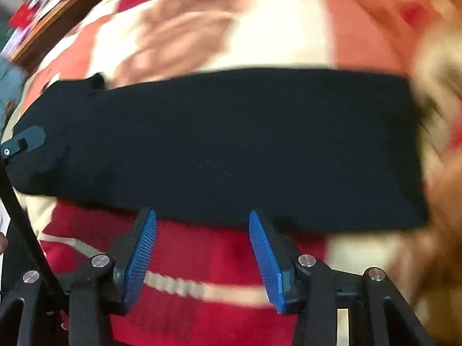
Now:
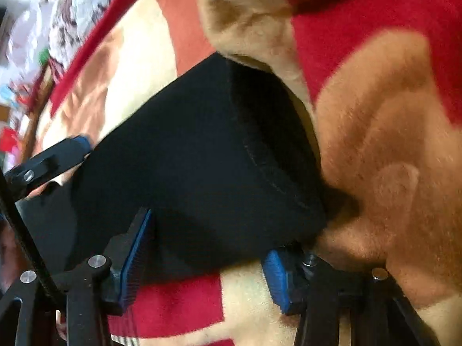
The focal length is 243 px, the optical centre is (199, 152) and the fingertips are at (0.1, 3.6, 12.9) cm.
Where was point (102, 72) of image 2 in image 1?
[224, 0]
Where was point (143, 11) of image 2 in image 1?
out of view
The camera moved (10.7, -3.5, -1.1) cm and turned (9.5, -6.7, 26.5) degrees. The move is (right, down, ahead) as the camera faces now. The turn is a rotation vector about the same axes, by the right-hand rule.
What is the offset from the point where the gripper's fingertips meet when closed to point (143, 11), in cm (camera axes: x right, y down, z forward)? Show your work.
Match in image 1: out of view, so can't triangulate
Estimated depth ~ 23.8 cm
Right of the camera ~ -6.3 cm
Down from the camera ~ -16.0 cm
From the fingertips = (right, down, depth) - fingertips = (-6.3, -16.0, 23.8) - (0.1, 3.6, 12.9) = (-6.4, -19.6, 10.9) cm
Between the fingers? no
